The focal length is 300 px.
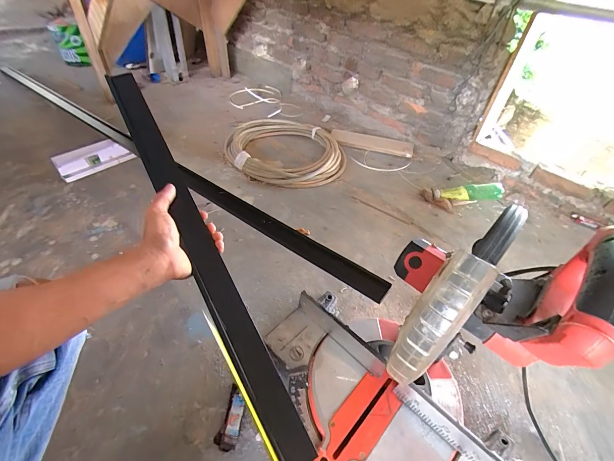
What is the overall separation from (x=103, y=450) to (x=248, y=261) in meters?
0.46

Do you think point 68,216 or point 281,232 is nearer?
point 281,232

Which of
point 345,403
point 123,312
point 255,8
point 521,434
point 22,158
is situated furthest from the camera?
point 255,8

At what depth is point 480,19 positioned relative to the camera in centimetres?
95.4

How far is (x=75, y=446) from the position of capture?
1.648 ft

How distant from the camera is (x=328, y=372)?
0.55 m

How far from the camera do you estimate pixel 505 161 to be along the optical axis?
3.667ft

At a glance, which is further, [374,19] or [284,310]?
[374,19]

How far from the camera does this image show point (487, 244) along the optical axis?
0.985 ft

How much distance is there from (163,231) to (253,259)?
451 mm

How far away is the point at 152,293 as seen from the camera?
0.71 m

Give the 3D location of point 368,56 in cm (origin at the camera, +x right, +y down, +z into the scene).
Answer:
(24.8, -70.4, 121.7)

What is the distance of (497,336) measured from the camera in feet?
1.19

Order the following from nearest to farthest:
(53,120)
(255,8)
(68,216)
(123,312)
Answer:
(123,312) → (68,216) → (53,120) → (255,8)

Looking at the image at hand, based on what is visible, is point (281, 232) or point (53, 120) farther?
point (53, 120)

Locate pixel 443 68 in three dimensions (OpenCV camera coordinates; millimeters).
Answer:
(489, -578, 1079)

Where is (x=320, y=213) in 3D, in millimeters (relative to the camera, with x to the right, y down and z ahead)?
(41, -54, 958)

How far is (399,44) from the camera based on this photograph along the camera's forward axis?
1104 millimetres

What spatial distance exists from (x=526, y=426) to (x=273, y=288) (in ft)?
1.91

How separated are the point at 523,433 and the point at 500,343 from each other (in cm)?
36.7

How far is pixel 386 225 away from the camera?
957 millimetres

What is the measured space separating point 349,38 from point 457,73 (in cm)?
43.6

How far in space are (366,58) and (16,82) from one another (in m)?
1.68
